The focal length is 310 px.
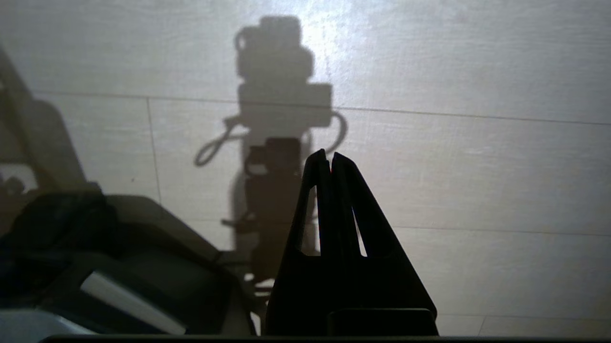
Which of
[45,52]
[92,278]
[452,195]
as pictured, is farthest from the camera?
[452,195]

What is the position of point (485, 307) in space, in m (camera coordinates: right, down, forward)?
(0.363, 0.276, 0.609)

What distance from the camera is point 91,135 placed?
0.452 m

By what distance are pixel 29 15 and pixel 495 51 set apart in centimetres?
61.5

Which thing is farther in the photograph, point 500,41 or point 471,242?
point 471,242

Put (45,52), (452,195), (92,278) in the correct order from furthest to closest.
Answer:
1. (452,195)
2. (45,52)
3. (92,278)

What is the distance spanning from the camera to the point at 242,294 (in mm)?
572

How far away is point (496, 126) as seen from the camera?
1.521ft

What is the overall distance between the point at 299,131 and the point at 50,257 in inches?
12.92

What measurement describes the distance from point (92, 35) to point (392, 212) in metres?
0.506

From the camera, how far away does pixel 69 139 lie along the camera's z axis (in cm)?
45.4

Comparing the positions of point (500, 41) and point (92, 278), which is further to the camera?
point (500, 41)

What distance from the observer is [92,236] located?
0.417m

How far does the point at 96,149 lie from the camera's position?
46.1cm

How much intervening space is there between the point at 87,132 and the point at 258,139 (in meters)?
0.251

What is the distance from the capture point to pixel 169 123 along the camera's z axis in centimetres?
44.9

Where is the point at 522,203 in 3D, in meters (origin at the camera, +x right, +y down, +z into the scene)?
(0.372, 0.056, 0.519)

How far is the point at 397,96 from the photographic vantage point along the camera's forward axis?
44.3 centimetres

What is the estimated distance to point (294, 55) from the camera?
1.369 ft

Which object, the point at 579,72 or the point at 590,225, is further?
the point at 590,225

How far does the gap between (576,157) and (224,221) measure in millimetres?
585

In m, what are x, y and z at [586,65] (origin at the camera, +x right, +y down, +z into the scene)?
(0.402, -0.149, 0.433)

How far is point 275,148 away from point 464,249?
38.6cm
